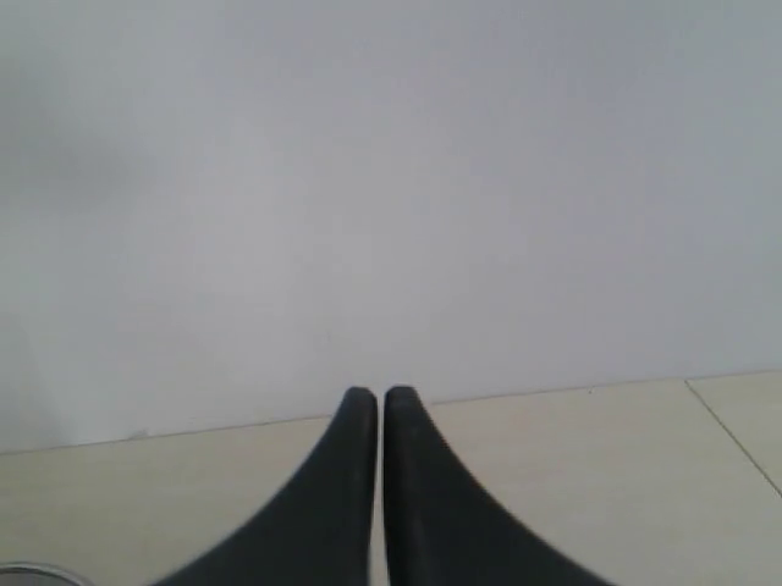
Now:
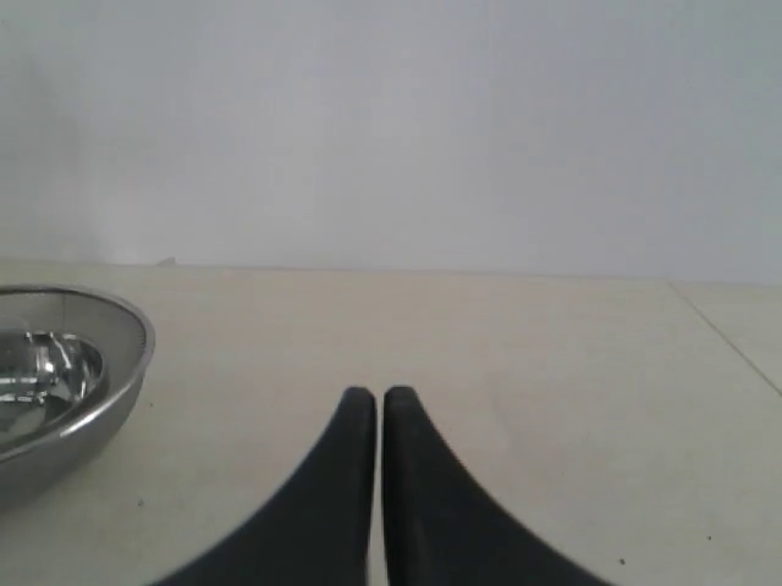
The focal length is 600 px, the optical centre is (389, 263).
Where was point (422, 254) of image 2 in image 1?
[429, 393]
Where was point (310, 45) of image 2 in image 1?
[278, 213]
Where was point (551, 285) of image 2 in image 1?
[573, 407]
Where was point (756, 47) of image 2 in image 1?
[775, 148]
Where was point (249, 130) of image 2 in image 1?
[223, 302]
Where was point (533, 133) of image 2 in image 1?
[535, 264]
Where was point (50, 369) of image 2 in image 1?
out of view
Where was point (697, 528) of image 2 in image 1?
out of view
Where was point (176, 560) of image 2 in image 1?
out of view
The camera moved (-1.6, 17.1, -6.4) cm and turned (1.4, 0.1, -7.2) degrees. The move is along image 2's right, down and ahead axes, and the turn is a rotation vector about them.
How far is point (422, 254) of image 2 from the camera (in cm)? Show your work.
In image 1: (429, 393)
Lens distortion: small
With the camera's turn undone = (429, 393) rotated by (-1.4, -0.1, 7.2) degrees = (411, 412)
Shift in y = 412 - 254 = 158 px
Pixels from centre = 412 - 263 = 149 px
Depth = (focal length · move down - pixels from centre · move ahead) / shift = (600 · 17.1 - 149 · (-6.4)) / 158 = (10260 - (-953.6)) / 158 = 11213.6 / 158 = 71.0 cm
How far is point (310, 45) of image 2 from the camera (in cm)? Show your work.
In image 1: (278, 213)
Lens distortion: small
With the camera's turn undone = (278, 213) rotated by (-1.4, -0.1, 7.2) degrees = (283, 214)
Shift in y = 214 - 45 = 169 px
Pixels from centre = 214 - 263 = -49 px
Depth = (focal length · move down - pixels from centre · move ahead) / shift = (600 · 17.1 - (-49) · (-6.4)) / 169 = (10260 - 313.6) / 169 = 9946.4 / 169 = 58.9 cm
